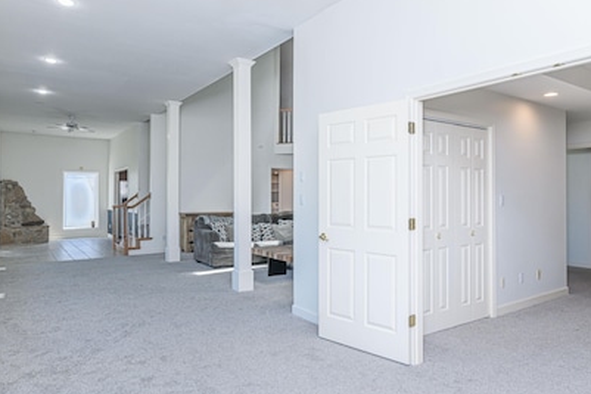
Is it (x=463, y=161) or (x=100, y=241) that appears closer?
(x=463, y=161)

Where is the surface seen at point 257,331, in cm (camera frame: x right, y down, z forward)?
(-35, 123, 425)

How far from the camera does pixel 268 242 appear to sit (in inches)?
309

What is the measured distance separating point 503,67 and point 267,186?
27.5 ft

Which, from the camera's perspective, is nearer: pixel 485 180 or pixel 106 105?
pixel 485 180

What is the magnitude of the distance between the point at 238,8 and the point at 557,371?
3.92m

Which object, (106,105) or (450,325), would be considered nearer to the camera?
(450,325)

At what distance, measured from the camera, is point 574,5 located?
2.43m

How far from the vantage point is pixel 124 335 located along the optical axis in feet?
13.4

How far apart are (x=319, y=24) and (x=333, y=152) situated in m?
1.35

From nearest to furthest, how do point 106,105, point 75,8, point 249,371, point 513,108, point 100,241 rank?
point 249,371 → point 75,8 → point 513,108 → point 106,105 → point 100,241

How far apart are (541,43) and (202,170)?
26.8 ft

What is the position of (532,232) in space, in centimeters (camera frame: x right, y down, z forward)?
(275, 41, 536)

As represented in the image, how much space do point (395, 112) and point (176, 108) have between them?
586cm

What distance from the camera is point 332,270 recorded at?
4022 mm

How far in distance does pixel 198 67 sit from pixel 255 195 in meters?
4.84

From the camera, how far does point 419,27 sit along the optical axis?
335 cm

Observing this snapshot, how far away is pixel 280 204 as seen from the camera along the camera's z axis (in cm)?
1248

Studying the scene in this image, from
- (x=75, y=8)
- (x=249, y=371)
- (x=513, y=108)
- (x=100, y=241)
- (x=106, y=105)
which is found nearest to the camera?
(x=249, y=371)

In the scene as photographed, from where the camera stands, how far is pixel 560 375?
3.25 meters

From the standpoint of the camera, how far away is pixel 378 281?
363 centimetres

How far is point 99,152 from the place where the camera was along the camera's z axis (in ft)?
47.3

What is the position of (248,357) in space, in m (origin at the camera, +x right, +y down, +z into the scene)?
(-0.36, 1.24, 3.57)
